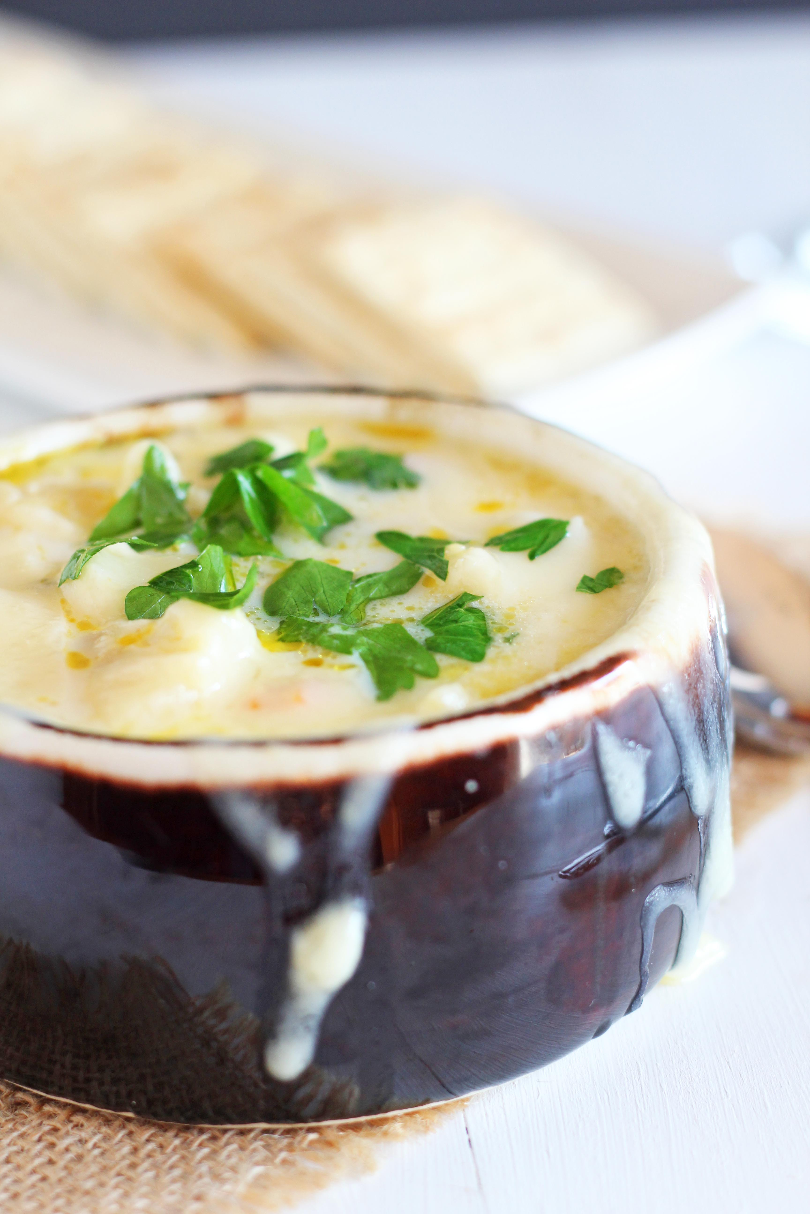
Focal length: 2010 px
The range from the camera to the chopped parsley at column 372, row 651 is 0.28m.
